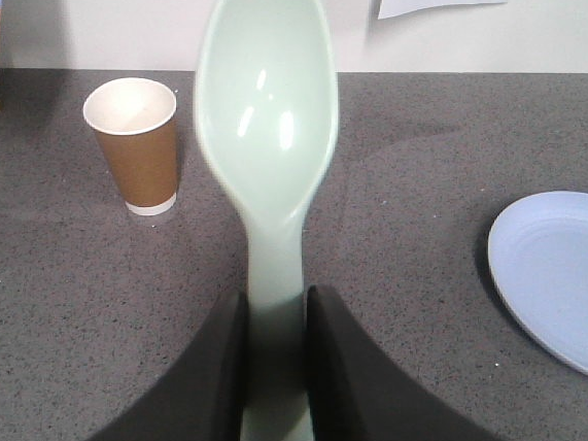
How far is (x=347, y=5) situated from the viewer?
69.2cm

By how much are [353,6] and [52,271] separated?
0.51m

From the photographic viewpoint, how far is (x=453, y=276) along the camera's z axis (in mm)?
528

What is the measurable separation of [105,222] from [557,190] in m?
0.53

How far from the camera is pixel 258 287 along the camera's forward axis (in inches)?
4.84

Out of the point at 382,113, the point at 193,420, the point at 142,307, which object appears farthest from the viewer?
the point at 382,113

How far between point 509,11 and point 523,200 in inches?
12.35

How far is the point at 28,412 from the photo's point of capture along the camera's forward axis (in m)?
0.42

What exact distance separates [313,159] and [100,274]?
0.42 m

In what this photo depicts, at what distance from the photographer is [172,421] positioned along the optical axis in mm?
69

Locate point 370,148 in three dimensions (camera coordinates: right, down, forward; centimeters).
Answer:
(9.8, -9.2, 65.5)

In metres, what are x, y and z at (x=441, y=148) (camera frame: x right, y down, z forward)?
(0.190, -0.092, 0.661)

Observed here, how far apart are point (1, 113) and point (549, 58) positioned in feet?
2.59

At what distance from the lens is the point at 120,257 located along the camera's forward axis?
0.52 meters

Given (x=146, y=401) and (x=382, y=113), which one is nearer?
(x=146, y=401)

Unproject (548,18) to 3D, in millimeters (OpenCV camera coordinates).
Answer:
(358, -286, 722)

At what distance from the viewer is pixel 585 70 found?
790 millimetres

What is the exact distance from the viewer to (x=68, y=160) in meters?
0.61

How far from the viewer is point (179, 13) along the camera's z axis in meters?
0.69

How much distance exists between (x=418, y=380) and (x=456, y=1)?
500mm

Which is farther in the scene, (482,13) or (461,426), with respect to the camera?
(482,13)

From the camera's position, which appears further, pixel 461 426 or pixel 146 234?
pixel 146 234

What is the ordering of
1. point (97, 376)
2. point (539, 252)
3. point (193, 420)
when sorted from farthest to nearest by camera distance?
point (539, 252)
point (97, 376)
point (193, 420)
